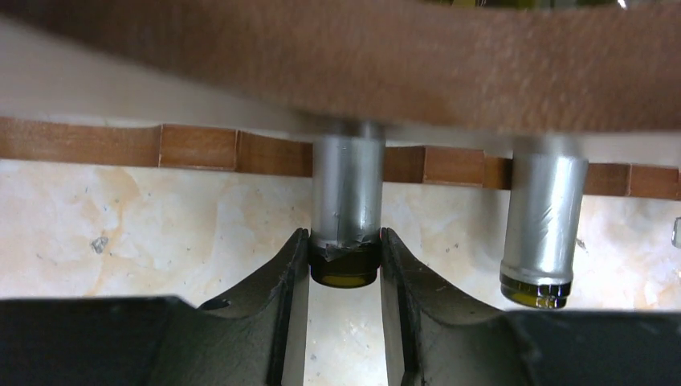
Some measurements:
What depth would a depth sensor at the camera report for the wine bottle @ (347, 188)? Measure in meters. 0.12 metres.
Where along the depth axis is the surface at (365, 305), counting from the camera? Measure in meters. 0.17 metres.
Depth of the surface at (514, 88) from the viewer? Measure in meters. 0.04 metres.
